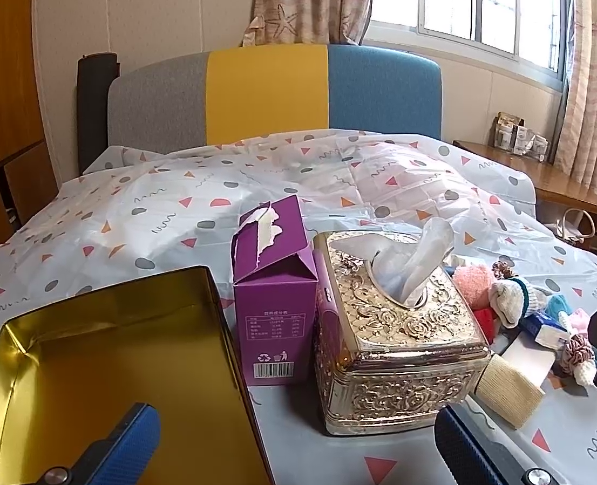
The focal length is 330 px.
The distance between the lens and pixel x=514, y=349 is 29.3 cm.
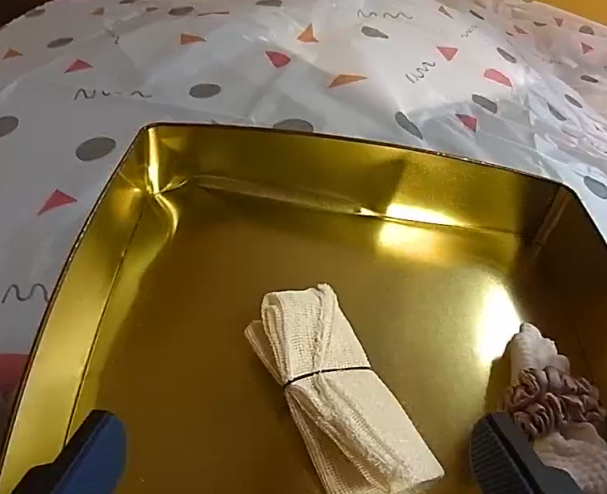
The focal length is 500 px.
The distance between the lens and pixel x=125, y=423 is 19.5 cm.
